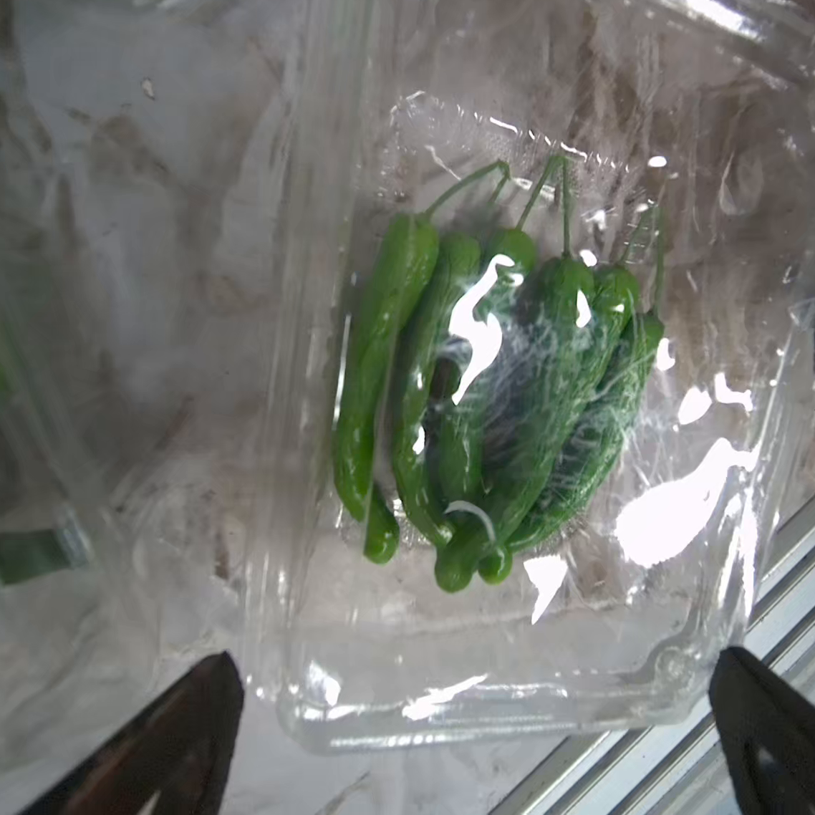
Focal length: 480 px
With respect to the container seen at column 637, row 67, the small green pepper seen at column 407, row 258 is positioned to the left in the frame.
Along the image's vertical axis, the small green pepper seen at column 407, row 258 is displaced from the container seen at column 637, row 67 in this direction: down.
